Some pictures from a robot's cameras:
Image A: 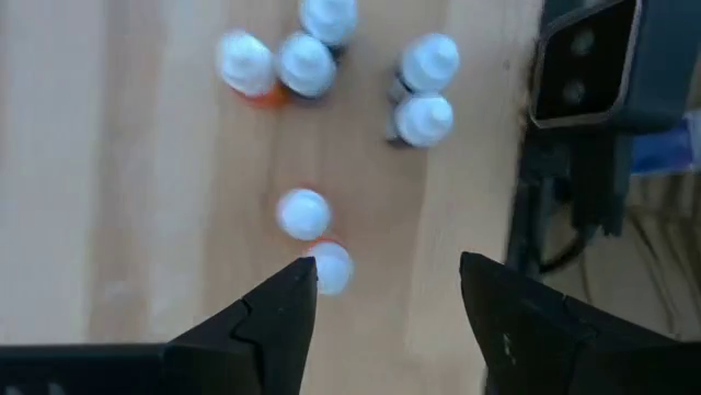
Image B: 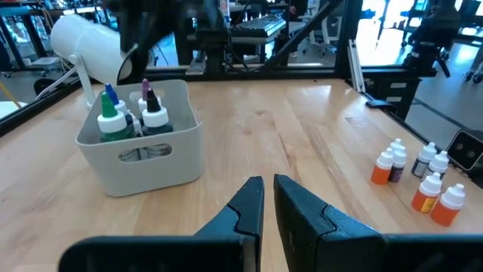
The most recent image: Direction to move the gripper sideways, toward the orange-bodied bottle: right.
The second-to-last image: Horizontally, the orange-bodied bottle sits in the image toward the left.
